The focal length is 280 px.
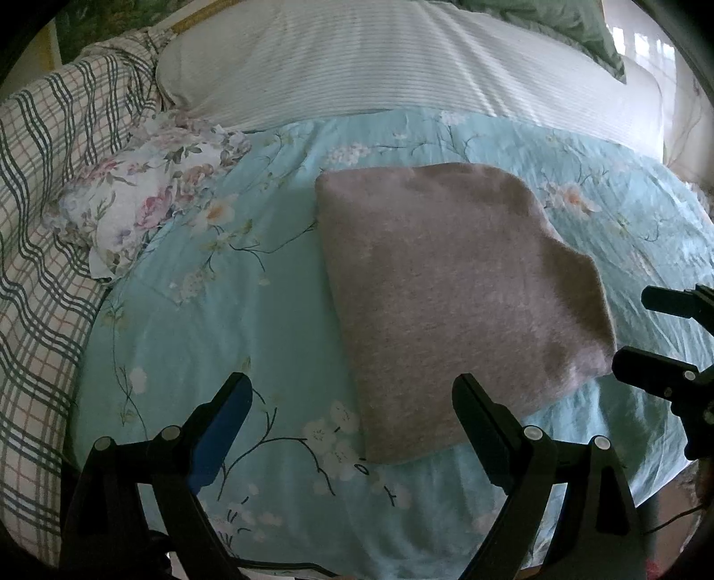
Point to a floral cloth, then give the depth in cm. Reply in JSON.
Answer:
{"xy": [143, 201], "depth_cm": 36.3}

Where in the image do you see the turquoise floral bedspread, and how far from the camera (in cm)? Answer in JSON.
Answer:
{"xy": [201, 321], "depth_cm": 26.6}

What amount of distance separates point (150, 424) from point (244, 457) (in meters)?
0.117

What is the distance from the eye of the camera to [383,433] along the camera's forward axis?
169 mm

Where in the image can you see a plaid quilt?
(36,213)

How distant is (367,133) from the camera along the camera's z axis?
1.475 feet

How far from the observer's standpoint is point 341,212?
282 mm

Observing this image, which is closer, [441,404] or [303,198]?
[441,404]

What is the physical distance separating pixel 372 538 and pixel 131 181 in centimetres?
59.3

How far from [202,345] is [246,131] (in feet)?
1.640

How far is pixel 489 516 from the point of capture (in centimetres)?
12.9

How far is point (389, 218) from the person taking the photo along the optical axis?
259mm

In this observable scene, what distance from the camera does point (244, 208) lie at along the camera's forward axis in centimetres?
38.0

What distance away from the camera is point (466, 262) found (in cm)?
21.8

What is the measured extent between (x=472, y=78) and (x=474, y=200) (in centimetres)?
42.7

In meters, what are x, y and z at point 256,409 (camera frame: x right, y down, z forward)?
(-0.079, 0.088, 0.205)

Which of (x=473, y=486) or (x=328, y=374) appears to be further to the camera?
(x=328, y=374)

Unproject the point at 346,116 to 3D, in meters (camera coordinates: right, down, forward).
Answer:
(-0.015, -0.395, 0.496)

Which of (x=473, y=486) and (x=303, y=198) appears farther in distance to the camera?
(x=303, y=198)

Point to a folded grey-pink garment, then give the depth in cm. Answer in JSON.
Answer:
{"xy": [451, 295], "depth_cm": 20.7}

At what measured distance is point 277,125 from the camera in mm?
512
